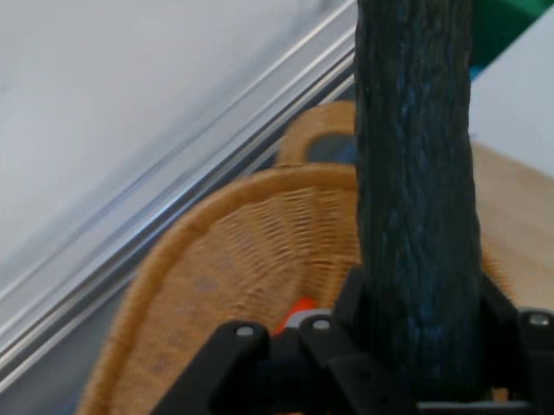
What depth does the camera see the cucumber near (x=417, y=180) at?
It's about 0.141 m away.

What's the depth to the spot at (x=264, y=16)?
The camera is 0.615 m from the spot at (x=264, y=16).

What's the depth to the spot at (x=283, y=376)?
The camera is 0.132 m from the spot at (x=283, y=376).

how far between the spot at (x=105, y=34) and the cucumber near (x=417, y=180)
The distance is about 0.419 m.

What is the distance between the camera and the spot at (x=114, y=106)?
Approximately 0.558 m.

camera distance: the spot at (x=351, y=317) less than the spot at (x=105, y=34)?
Yes.

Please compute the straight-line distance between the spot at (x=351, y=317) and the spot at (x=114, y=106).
approx 0.459 m

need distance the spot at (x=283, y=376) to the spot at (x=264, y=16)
Roughly 0.530 m.

